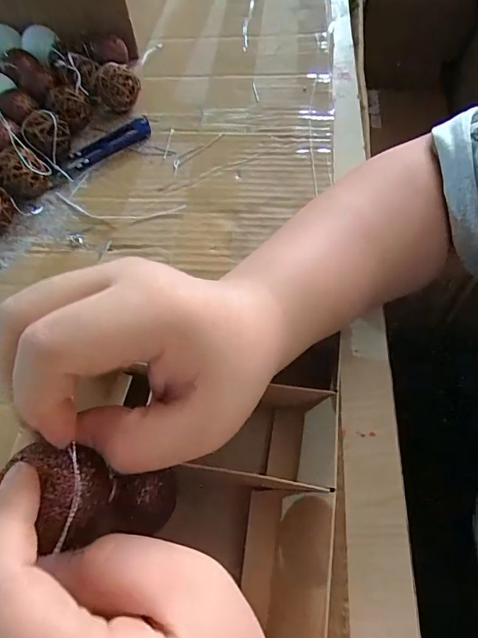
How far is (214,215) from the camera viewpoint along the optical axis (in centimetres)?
33.8

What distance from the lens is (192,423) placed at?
0.474 feet

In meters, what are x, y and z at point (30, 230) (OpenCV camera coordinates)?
(-0.169, -0.071, 0.341)

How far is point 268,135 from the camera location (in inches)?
14.95

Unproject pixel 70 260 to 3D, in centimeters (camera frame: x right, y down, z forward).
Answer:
(-13.0, -4.5, 32.5)

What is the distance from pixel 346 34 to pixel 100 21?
0.25 metres

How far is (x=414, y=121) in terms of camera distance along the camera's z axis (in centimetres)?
83.1

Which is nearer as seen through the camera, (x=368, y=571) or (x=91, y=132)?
(x=368, y=571)

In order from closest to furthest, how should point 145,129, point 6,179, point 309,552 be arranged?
point 309,552 → point 6,179 → point 145,129

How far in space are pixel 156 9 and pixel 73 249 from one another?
1.308ft

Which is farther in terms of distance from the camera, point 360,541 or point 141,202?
point 141,202

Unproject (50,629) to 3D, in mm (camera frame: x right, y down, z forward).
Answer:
(-43, 71, 96)

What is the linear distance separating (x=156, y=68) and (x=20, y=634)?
0.48 meters

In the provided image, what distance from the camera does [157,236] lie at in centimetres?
33.1

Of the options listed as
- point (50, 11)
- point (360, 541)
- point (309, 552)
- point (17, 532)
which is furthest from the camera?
point (50, 11)

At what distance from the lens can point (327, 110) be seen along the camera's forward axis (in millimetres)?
396

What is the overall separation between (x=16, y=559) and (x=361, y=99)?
1.475 ft

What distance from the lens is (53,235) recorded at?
0.34 meters

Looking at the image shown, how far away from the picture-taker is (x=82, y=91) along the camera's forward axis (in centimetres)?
37.8

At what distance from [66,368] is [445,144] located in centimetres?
24.8

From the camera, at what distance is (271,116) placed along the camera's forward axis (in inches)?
15.40

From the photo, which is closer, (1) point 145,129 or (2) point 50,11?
(1) point 145,129

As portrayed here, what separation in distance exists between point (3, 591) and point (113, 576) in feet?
0.11
